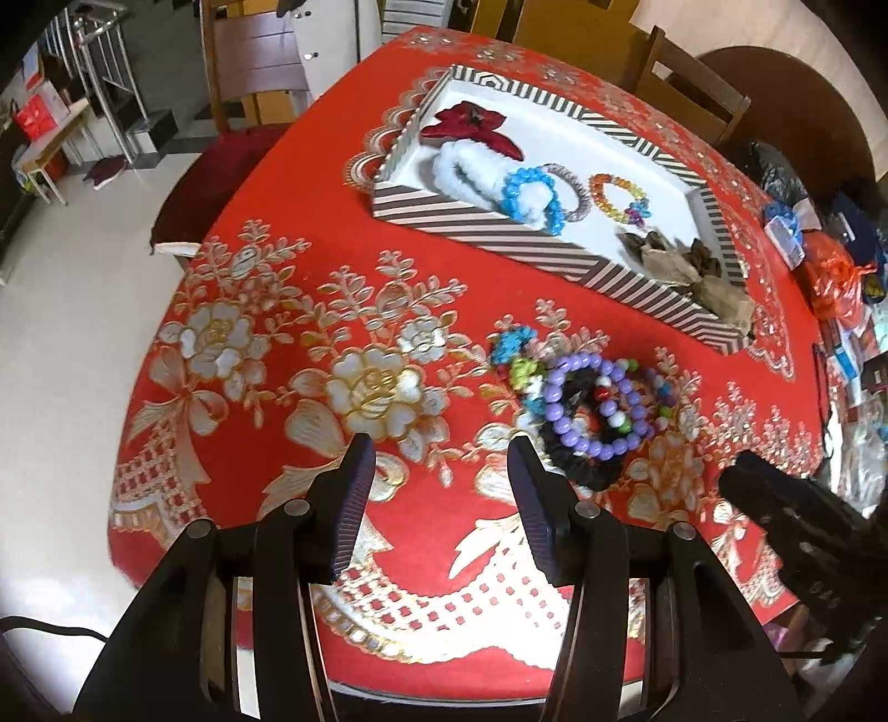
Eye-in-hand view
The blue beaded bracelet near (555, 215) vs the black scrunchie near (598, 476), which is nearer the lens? black scrunchie
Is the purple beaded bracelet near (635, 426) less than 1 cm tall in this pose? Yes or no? No.
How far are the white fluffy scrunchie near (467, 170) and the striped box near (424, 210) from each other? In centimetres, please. 4.2
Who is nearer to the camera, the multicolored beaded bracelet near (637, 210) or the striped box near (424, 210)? striped box
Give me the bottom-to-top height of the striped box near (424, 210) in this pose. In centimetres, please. 3.2
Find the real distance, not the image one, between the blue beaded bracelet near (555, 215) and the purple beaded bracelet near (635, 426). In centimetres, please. 15.6
